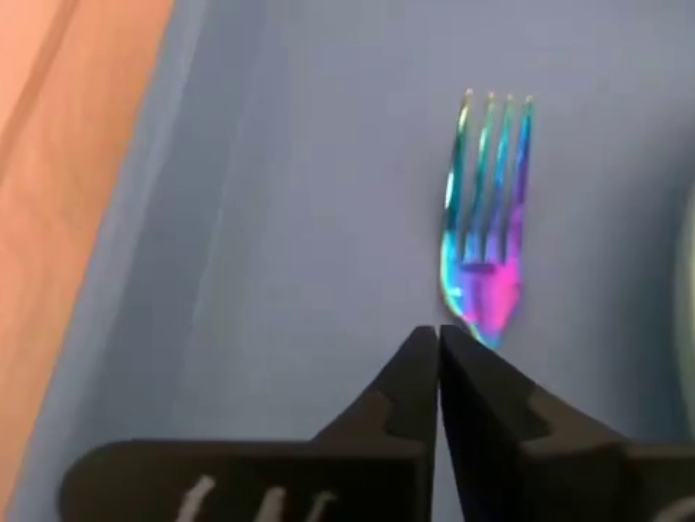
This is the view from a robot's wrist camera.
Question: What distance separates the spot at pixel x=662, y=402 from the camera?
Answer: About 0.123 meters.

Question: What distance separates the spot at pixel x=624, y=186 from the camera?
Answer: About 0.144 meters.

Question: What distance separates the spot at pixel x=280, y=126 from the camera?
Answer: About 0.147 meters.

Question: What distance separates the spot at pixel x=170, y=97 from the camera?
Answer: About 0.123 meters.

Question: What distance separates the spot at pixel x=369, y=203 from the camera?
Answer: About 0.140 meters.

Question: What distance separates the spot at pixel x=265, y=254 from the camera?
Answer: About 0.134 meters.

